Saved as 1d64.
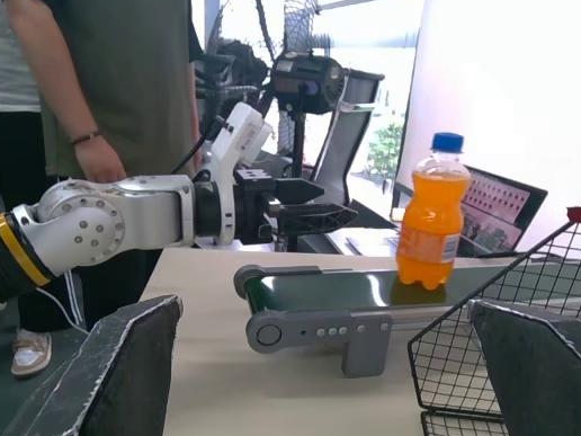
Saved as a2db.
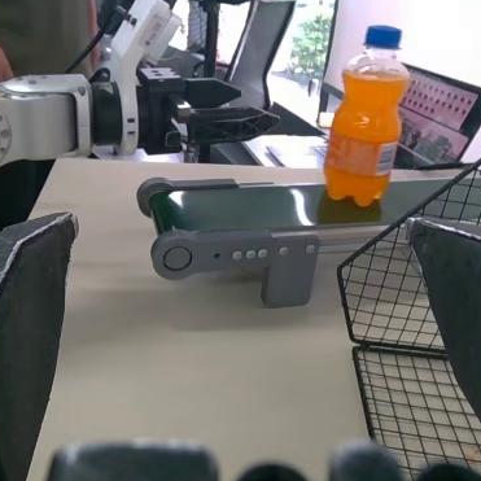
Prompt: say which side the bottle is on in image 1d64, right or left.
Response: right

